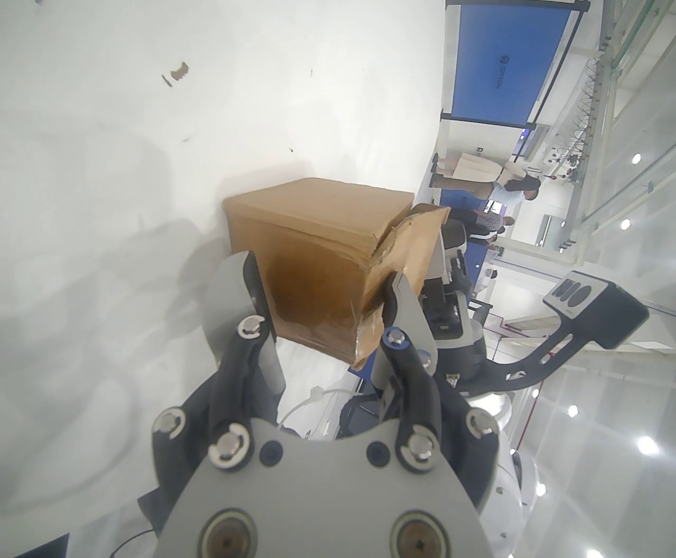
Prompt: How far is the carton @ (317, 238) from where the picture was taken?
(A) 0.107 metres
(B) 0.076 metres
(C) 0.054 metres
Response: A

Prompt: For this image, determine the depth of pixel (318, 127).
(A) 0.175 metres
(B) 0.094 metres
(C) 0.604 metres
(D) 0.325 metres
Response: A

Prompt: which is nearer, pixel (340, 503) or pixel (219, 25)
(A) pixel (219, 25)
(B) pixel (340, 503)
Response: B

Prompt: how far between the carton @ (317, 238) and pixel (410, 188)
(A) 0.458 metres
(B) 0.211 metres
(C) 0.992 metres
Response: A

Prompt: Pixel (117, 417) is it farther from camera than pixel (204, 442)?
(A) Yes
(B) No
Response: A

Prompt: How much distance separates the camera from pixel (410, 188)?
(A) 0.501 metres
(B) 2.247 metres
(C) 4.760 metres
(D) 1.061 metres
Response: A

